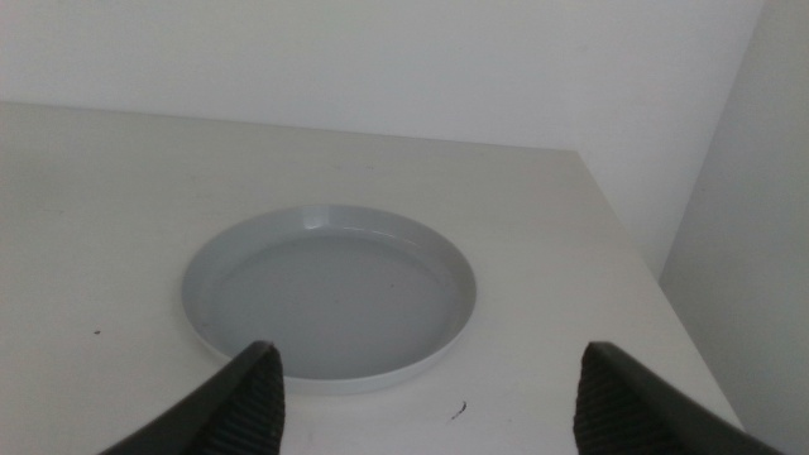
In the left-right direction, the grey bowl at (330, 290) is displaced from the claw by 5.9 centimetres to the left.
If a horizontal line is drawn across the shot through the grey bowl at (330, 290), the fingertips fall below it.
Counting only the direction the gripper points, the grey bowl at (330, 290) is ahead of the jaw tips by 25.5 centimetres.
